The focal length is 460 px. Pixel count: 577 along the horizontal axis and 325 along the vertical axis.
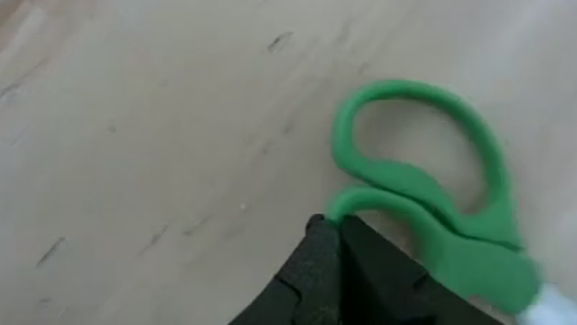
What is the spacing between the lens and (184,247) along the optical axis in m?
0.12

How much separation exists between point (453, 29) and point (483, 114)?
0.02 meters

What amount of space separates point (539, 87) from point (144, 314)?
0.394 ft

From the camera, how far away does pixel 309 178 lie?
0.12 m

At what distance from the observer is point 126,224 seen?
11.3cm

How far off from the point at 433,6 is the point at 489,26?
0.65 inches

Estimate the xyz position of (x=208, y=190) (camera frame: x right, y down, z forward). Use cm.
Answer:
(-2.0, 0.7, 11.5)

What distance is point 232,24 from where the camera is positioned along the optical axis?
0.11 meters

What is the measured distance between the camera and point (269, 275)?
0.394 feet

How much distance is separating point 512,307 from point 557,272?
0.02 m

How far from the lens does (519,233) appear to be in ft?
0.42

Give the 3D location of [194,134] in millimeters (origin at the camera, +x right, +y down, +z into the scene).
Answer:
(-23, -7, 112)

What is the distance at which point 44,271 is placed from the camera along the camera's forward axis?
0.11 m

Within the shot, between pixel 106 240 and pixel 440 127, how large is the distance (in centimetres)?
9.0

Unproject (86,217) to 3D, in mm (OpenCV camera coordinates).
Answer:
(-49, 13, 111)

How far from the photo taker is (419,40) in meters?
0.12

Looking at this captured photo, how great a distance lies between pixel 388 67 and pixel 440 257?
52mm

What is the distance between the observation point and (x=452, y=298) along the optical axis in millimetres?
68
